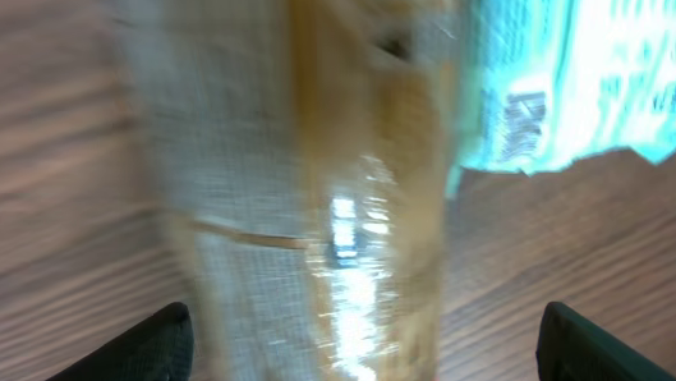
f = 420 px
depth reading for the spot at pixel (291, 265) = 111 mm
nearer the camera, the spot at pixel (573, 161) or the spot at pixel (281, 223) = The spot at pixel (281, 223)
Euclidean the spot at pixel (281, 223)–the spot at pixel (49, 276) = 94 mm
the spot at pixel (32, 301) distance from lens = 148 mm
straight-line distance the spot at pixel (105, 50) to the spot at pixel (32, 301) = 93 mm
